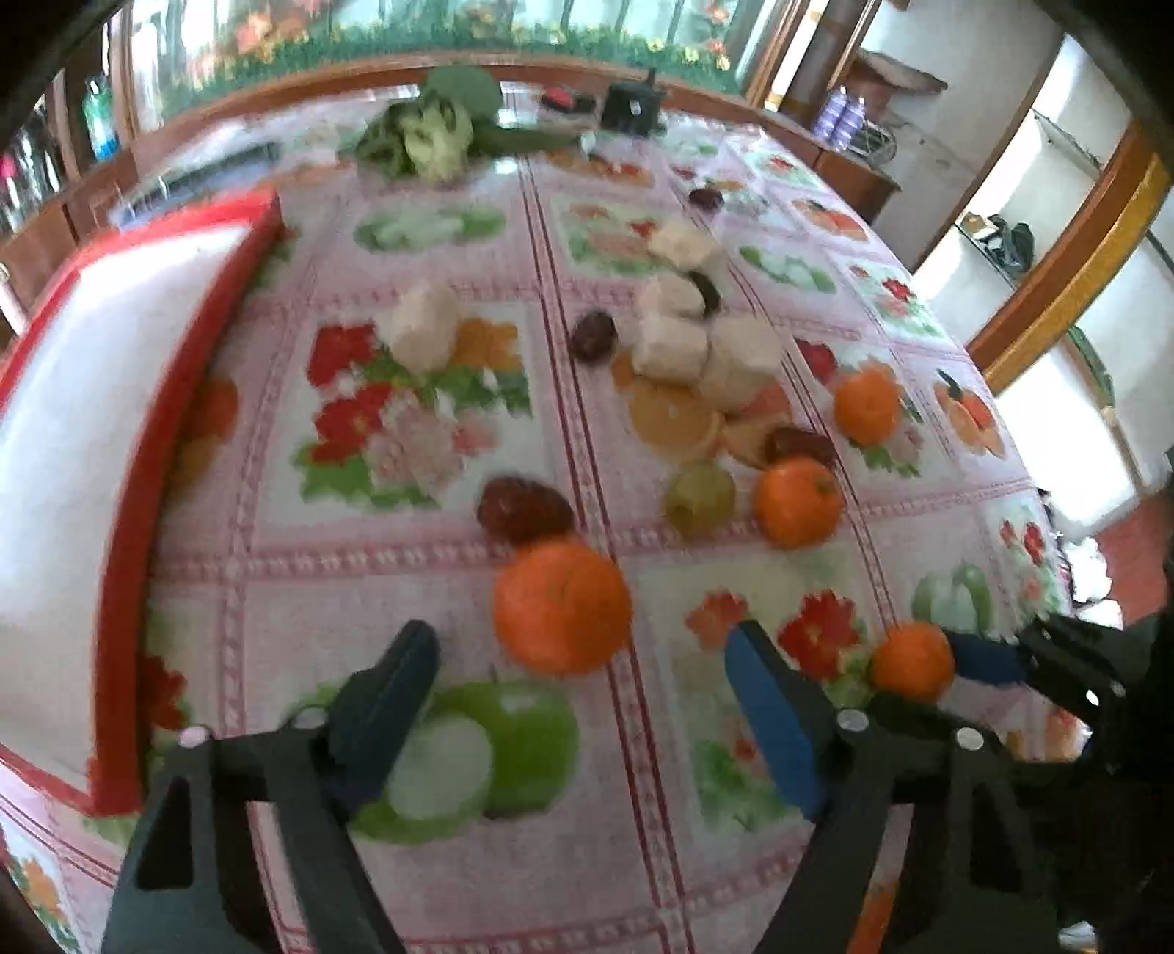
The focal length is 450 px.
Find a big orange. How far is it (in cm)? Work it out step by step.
Location: (560, 601)
Opposite edges: (494, 607), (632, 607)
Apparent size = 632 - 494 = 138 px
Real size ≈ 3.4 cm
Depth = focal length · real size / apparent size = 450 · 3.4 / 138 = 11.1 cm
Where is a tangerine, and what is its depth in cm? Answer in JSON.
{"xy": [870, 395], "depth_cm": 17.3}
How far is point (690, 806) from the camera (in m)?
0.109
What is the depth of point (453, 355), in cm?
16.5
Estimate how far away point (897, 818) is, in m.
0.112
